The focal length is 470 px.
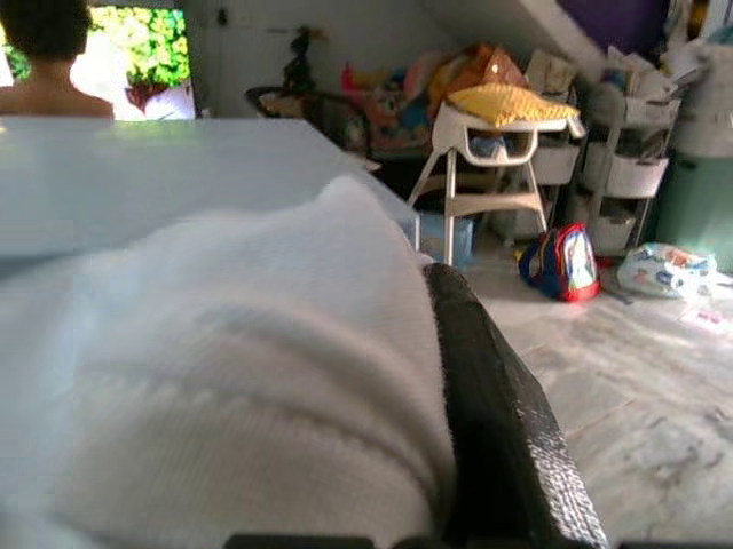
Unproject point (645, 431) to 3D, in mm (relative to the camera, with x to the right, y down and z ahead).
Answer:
(755, 440, 1247)

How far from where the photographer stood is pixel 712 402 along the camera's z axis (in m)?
1.366

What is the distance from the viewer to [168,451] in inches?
2.51

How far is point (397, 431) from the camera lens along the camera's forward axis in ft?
0.222

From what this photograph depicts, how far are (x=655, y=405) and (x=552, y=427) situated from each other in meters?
1.555

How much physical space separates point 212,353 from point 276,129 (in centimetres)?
95.5

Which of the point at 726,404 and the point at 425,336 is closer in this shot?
the point at 425,336

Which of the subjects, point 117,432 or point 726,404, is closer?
point 117,432

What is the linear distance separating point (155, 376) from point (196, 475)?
1.5 cm

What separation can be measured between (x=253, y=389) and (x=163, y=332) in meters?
0.019

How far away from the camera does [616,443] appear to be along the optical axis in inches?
47.43

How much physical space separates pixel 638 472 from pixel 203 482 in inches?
52.98

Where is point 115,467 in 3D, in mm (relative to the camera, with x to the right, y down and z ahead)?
(-35, 28, 65)

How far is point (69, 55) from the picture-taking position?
1.100 m

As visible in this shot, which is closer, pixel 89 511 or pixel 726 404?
pixel 89 511

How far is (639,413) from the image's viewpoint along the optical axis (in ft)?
4.292

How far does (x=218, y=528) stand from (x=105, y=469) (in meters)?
0.019

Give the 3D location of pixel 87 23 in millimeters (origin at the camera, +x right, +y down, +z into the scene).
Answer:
(-668, -592, 1124)

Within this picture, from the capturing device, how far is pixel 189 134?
0.871 m

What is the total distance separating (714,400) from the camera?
4.483ft

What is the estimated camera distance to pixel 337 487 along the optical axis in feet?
0.212
